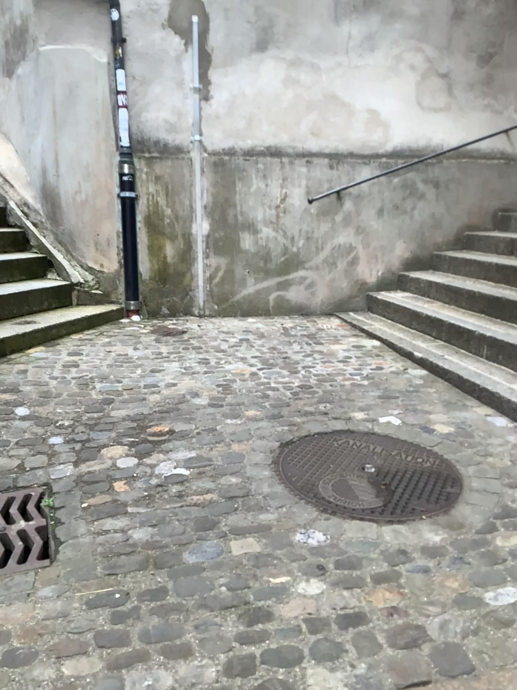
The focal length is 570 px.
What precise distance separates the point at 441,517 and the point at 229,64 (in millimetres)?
3919

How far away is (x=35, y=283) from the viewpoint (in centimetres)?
424

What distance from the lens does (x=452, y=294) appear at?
4301mm

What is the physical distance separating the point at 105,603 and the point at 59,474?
31.3 inches

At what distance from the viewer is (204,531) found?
1.80 meters

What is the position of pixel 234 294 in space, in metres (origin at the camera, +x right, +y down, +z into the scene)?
(-0.19, -0.36, 4.75)

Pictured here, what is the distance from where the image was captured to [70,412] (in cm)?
270

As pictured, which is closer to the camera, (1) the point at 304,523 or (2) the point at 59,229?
(1) the point at 304,523

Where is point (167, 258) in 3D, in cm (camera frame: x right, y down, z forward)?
(-73, -63, 459)

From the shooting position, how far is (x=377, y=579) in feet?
5.16

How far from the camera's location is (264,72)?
461 centimetres

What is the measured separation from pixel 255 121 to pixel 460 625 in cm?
409

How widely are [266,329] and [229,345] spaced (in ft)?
1.78

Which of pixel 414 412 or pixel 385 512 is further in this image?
pixel 414 412

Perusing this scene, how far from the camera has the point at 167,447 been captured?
237 cm

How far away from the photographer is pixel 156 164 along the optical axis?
4512 millimetres

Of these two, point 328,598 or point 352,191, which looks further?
point 352,191

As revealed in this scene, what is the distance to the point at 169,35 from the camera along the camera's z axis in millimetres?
4410

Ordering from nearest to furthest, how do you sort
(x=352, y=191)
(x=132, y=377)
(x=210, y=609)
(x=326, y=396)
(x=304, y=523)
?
(x=210, y=609) → (x=304, y=523) → (x=326, y=396) → (x=132, y=377) → (x=352, y=191)

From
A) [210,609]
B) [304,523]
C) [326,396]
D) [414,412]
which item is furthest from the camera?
[326,396]

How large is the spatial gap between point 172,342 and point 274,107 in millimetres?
2181

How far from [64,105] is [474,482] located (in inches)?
157

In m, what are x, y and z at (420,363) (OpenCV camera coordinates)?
(0.98, 0.16, 3.45)
